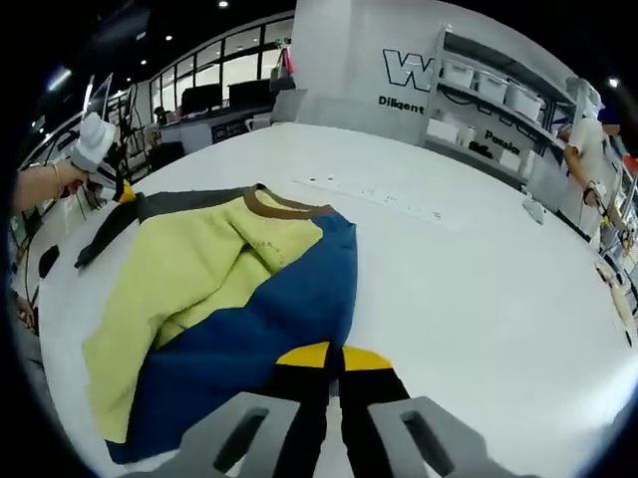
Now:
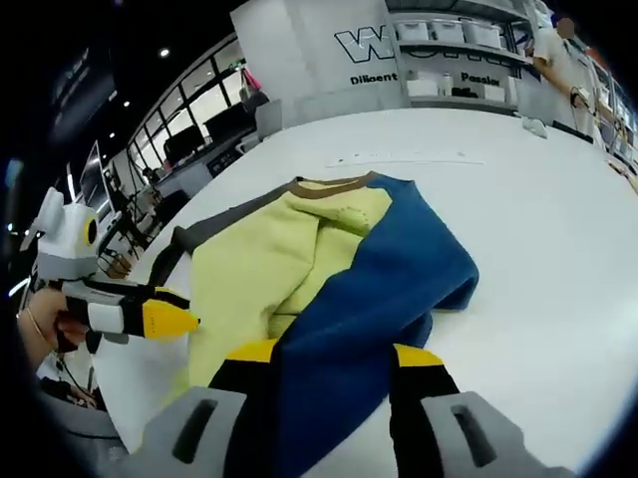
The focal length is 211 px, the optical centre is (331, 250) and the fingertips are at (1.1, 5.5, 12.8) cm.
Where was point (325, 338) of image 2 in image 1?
[193, 364]
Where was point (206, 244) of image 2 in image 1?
[155, 220]
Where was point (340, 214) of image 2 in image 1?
[259, 247]
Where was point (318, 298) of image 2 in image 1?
[203, 323]
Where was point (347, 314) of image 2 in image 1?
[219, 349]
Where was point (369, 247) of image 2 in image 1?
[265, 291]
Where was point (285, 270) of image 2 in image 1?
[193, 282]
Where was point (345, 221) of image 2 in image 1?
[262, 255]
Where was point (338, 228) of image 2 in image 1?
[255, 258]
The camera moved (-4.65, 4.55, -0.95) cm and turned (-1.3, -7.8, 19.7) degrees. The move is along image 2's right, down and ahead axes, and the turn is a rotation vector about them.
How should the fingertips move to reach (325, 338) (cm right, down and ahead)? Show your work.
Same point in image 1: (193, 364)
Lens distortion: too large to triangulate
Estimated depth ≈ 12.0 cm
Right of the camera ≈ -0.4 cm
Down from the camera ≈ 5.4 cm
Offset = (right, down, depth) - fingertips = (-0.4, 5.4, 12.0) - (1.1, 5.5, 12.8) = (-1.5, -0.1, -0.8) cm
Between the fingers? yes
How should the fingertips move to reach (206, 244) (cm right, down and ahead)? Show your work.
Same point in image 1: (155, 220)
Lens distortion: too large to triangulate
Estimated depth ≈ 26.8 cm
Right of the camera ≈ -18.1 cm
Down from the camera ≈ -0.8 cm
Offset = (right, down, depth) - fingertips = (-18.1, -0.8, 26.8) - (1.1, 5.5, 12.8) = (-19.2, -6.3, 14.0) cm
Between the fingers? no
